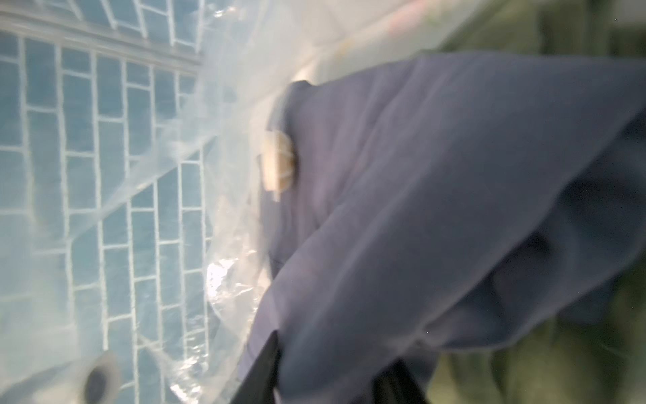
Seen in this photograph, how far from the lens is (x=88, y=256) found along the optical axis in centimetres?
40.0

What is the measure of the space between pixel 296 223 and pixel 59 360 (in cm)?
53.7

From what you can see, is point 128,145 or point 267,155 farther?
point 128,145

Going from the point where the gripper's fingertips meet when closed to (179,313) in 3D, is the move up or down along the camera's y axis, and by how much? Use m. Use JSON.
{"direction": "down", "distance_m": 0.156}

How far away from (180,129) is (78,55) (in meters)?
0.17

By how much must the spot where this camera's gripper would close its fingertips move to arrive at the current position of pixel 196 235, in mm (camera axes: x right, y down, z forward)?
(-273, 6, 389)

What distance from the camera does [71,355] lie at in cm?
39.1

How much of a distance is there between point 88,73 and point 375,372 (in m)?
0.59

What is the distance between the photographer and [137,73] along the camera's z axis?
0.42m

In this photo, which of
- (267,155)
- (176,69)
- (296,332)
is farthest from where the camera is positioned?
(176,69)

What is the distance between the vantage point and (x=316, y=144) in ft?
0.46

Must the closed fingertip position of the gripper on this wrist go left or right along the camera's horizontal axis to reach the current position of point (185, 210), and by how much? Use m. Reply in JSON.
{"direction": "left", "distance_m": 0.291}

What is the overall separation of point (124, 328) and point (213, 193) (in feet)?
0.93

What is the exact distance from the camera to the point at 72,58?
0.38 m

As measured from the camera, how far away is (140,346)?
0.44 metres

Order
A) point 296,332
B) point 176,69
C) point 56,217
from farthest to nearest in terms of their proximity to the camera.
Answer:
point 176,69 → point 56,217 → point 296,332

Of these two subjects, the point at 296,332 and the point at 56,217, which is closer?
the point at 296,332

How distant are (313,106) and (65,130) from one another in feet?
1.62

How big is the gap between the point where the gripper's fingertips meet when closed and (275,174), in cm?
9.3

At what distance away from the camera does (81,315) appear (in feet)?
1.30

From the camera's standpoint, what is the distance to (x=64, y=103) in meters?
0.38

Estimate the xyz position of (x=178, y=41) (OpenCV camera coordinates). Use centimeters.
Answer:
(-26.7, -28.2, 41.2)

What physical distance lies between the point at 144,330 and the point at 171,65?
485 mm

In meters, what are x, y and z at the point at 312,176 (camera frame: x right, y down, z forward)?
(-0.008, -0.018, 0.146)

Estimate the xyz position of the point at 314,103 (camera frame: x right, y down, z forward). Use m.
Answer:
(-0.006, -0.060, 0.141)

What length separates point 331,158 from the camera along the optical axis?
13.0cm

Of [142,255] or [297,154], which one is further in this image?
[142,255]
